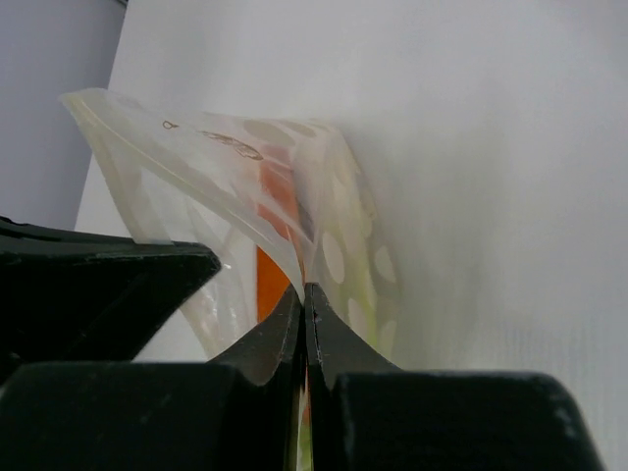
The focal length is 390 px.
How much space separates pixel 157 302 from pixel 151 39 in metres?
0.597

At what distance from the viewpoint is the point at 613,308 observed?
0.725ft

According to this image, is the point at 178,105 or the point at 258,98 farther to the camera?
the point at 178,105

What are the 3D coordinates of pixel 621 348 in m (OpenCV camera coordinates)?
(0.175, 0.062, 0.216)

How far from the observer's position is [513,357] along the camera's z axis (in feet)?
0.803

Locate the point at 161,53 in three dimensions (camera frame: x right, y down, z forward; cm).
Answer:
(-23.4, -28.4, 58.3)

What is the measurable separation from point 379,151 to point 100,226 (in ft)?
1.511

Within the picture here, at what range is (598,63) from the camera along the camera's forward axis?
250 millimetres

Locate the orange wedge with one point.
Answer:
[273,266]

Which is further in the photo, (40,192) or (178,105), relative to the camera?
(40,192)

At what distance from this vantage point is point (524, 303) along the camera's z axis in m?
0.247

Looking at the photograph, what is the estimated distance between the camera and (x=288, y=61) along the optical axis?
1.372 feet

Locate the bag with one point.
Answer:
[246, 187]

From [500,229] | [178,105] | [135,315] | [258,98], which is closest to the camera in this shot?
[135,315]

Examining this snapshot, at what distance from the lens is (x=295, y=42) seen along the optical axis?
1.372 ft

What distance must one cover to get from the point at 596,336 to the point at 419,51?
254mm

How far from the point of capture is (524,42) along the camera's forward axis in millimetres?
280

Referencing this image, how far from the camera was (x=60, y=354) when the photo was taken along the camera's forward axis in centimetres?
14.6

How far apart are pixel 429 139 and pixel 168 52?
0.455 m
